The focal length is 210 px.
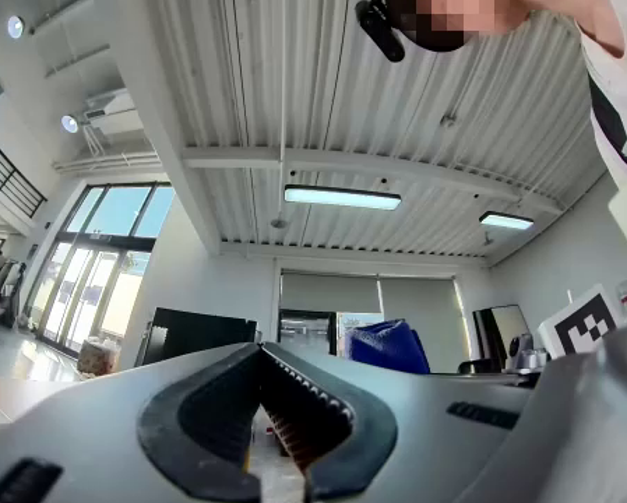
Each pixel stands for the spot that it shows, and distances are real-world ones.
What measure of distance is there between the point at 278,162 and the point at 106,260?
176.70 inches

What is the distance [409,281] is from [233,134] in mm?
4002

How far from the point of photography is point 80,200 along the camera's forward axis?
144.46 inches

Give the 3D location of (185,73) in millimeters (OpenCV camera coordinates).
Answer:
(-939, -1445, 1152)

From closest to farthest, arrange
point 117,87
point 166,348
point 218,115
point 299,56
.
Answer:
point 166,348, point 299,56, point 218,115, point 117,87

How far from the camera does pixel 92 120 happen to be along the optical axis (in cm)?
281.5

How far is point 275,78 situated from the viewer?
1359mm

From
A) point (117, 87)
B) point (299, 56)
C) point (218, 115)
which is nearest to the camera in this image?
point (299, 56)

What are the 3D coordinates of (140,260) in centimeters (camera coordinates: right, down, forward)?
(-350.4, 23.1, 340.7)

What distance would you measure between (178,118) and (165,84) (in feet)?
1.131

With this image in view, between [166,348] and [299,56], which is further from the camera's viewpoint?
[299,56]

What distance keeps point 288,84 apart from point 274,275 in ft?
9.053

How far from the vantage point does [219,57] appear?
1.128 metres

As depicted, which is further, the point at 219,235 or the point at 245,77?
the point at 219,235

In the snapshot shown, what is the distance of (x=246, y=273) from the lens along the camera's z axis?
3396 millimetres

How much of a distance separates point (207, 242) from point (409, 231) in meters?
3.237

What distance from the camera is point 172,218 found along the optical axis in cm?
352.8

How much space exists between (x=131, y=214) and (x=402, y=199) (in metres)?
5.625

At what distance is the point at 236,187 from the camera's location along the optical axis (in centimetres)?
238.2

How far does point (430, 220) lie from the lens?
3176 millimetres

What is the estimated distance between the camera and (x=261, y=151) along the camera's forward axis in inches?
72.86

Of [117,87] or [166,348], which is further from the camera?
[117,87]

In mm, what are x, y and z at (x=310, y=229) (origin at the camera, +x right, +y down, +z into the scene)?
(-37, -332, 3272)
